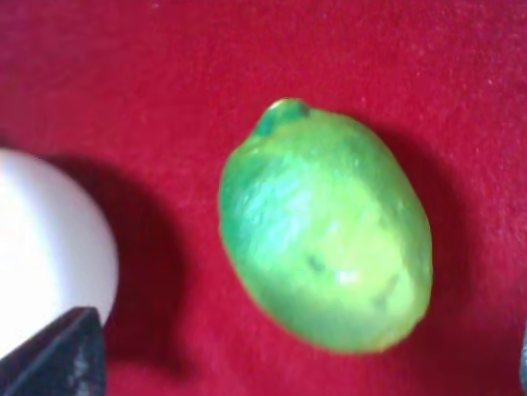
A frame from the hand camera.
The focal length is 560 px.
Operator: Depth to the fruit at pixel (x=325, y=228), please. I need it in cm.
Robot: 15.5
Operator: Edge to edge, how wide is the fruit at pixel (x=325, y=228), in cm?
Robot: 7.5
